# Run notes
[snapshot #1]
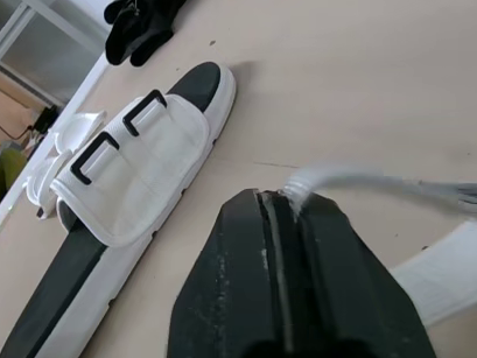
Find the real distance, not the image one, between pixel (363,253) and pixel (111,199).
Approx. 23 cm.

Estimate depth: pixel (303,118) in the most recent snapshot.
Approx. 24 cm.

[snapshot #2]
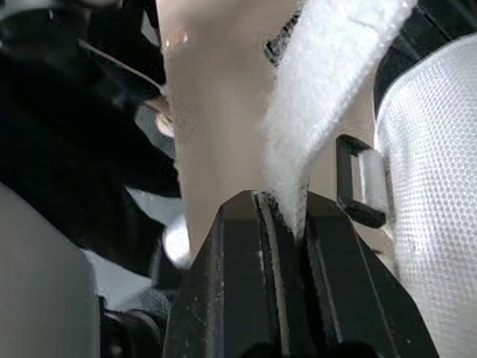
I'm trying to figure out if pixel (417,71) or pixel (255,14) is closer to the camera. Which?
Pixel (417,71).

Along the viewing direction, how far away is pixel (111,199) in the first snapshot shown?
Approx. 28 cm.

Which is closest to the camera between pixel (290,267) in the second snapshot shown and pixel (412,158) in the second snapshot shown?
Pixel (290,267) in the second snapshot shown.

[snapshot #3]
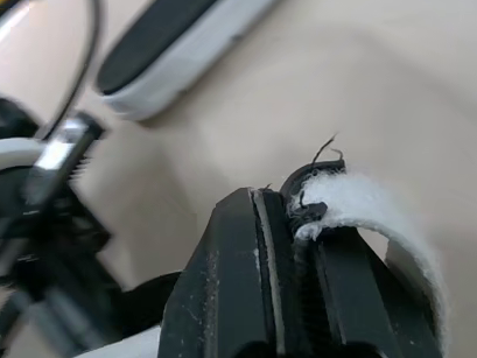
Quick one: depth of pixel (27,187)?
Approx. 17 cm.

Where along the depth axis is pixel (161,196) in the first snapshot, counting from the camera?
Approx. 29 cm.

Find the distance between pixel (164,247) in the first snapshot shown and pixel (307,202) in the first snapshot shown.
Approx. 20 cm.

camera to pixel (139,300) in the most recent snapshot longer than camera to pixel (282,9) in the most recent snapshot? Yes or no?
No.

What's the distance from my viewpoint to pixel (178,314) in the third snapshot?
Approx. 6 cm.

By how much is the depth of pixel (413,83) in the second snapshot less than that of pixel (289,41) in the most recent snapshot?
8 cm.

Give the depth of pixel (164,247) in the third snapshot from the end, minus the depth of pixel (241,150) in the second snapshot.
4 cm.

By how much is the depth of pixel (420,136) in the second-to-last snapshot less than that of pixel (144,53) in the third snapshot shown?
13 cm.

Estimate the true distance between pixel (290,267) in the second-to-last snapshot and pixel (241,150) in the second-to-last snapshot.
Approx. 17 cm.

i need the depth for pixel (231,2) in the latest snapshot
Approx. 25 cm.

